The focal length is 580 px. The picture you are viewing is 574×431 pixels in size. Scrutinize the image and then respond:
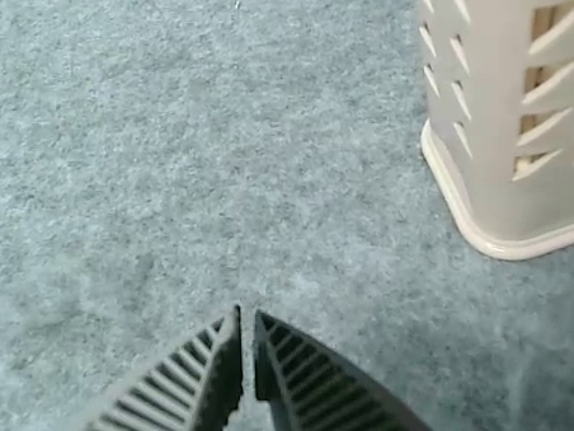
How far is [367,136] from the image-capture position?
0.208m

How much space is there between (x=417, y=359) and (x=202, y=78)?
14.7cm

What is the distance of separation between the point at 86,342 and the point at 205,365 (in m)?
0.101

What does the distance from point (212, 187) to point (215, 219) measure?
0.047 feet

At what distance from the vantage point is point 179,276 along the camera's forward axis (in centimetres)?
19.5

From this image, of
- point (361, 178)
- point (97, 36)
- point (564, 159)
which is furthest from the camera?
point (97, 36)

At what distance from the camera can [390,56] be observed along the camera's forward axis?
0.742 feet

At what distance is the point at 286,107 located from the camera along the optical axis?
8.86 inches

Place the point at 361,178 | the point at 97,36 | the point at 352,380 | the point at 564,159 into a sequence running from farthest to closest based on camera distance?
1. the point at 97,36
2. the point at 361,178
3. the point at 564,159
4. the point at 352,380

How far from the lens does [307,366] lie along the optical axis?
10.5 cm

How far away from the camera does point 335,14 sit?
0.809 ft

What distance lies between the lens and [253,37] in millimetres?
251

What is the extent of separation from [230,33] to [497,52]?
0.163 m

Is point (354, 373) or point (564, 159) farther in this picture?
point (564, 159)

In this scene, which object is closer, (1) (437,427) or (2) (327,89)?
(1) (437,427)

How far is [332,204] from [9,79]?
178 millimetres

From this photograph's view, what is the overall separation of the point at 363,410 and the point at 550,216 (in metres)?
0.097

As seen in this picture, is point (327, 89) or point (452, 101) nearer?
point (452, 101)

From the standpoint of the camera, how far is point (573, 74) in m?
0.118

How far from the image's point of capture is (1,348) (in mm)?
196

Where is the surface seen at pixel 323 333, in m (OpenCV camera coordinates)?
(0.011, 0.036, 0.174)

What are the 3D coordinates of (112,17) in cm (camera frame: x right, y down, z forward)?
(-8.6, -9.7, 28.2)

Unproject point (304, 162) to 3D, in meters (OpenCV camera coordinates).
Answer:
(0.006, -0.019, 0.209)
